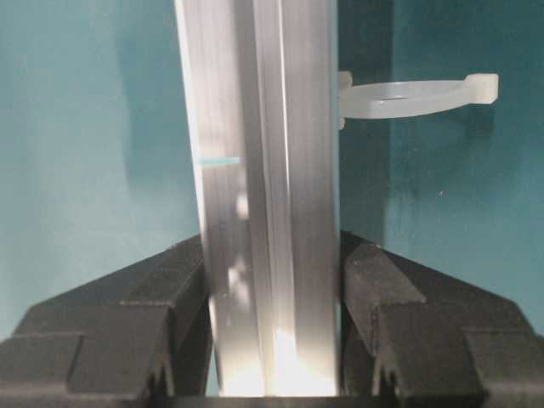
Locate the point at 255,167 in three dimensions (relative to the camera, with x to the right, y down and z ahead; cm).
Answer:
(-0.3, -0.9, 11.0)

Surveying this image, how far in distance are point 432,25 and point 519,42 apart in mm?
27

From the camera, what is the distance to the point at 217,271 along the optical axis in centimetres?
11.6

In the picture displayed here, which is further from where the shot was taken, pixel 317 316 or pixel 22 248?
pixel 22 248

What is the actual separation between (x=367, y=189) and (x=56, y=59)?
0.105m

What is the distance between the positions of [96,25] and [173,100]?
31mm

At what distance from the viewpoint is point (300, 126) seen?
10.7 centimetres

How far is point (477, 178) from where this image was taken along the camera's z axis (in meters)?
0.180

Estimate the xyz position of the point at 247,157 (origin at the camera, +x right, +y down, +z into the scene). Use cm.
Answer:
(-0.4, -1.1, 10.9)

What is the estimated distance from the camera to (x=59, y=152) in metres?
0.177

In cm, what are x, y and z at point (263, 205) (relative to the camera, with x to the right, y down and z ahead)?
(-0.1, -0.1, 11.2)

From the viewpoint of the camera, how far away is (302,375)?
0.400ft

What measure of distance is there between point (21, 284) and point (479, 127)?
16.4cm

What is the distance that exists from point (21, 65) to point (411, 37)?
11.7 centimetres

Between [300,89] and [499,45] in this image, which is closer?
[300,89]

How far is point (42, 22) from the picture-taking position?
0.531ft

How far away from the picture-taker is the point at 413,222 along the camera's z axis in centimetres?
18.6

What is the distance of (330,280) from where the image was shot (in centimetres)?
11.6

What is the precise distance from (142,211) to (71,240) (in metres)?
0.027

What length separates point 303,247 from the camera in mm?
114

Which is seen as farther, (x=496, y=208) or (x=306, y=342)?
(x=496, y=208)
